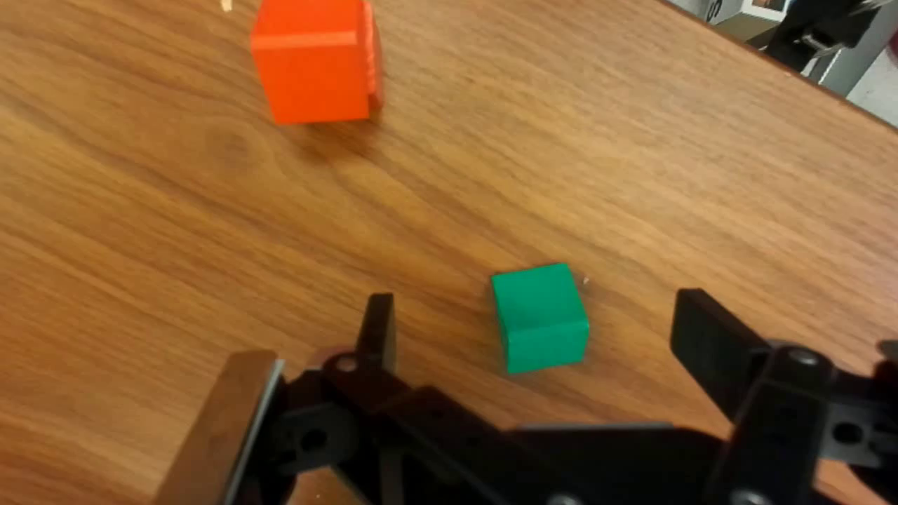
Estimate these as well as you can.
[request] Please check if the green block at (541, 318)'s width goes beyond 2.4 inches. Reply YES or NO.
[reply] NO
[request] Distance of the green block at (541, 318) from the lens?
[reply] Approximately 179 millimeters
